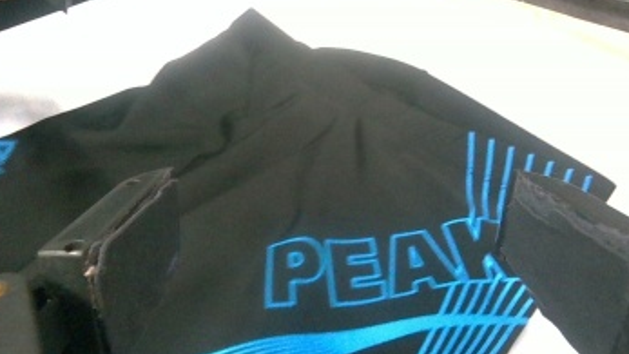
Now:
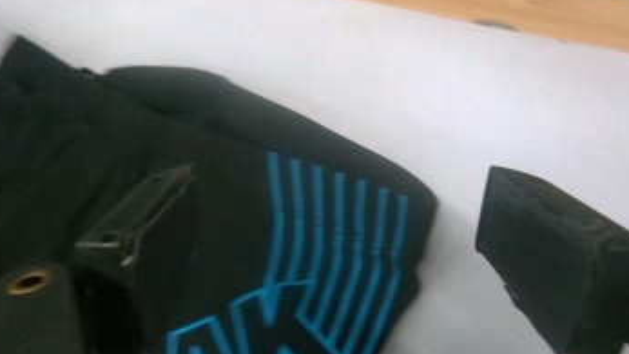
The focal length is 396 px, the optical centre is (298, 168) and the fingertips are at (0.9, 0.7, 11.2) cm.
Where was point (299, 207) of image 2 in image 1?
[489, 173]
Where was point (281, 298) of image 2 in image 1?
[482, 226]
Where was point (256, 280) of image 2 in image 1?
[461, 213]
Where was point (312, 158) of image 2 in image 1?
[500, 143]
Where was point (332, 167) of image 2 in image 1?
[522, 148]
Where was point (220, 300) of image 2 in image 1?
[431, 221]
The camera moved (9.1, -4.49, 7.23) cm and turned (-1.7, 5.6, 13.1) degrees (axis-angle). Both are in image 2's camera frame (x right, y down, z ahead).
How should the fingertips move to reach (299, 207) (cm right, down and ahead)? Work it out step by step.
Match in image 1: (489, 173)
Lens distortion: small
With the camera's turn undone = (489, 173) rotated by (1.7, -5.6, -13.1) degrees = (439, 124)
Shift in x = 439 - 299 = 140 px
Pixels from centre = 439 - 298 = 141 px
Depth = (focal length × move right - pixels from centre × move ahead) / shift = (396 × 9.1 - 141 × 7.23) / 140 = (3603.6 - 1019.43) / 140 = 2584.17 / 140 = 18.5 cm
Right of the camera = (x - centre x) × depth / focal length = (299 - 298) × 18.5 / 396 = 0.0 cm
Down from the camera = (y - centre y) × depth / focal length = (207 - 168) × 18.5 / 396 = 1.8 cm
Offset = (right, down, depth) - fingertips = (0.0, 1.8, 18.5) - (0.9, 0.7, 11.2) = (-0.9, 1.1, 7.3) cm
If I closed now, would that point be between the fingertips? no
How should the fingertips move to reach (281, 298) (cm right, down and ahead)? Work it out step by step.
Match in image 1: (482, 226)
Lens distortion: small
With the camera's turn undone = (482, 226) rotated by (1.7, -5.6, -13.1) degrees = (443, 175)
Shift in x = 443 - 281 = 162 px
Pixels from centre = 443 - 298 = 145 px
Depth = (focal length × move right - pixels from centre × move ahead) / shift = (396 × 9.1 - 145 × 7.23) / 162 = (3603.6 - 1048.35) / 162 = 2555.25 / 162 = 15.8 cm
Right of the camera = (x - centre x) × depth / focal length = (281 - 298) × 15.8 / 396 = -0.7 cm
Down from the camera = (y - centre y) × depth / focal length = (298 - 168) × 15.8 / 396 = 5.2 cm
Offset = (right, down, depth) - fingertips = (-0.7, 5.2, 15.8) - (0.9, 0.7, 11.2) = (-1.6, 4.5, 4.6) cm
If I closed now, would that point be between the fingertips? no
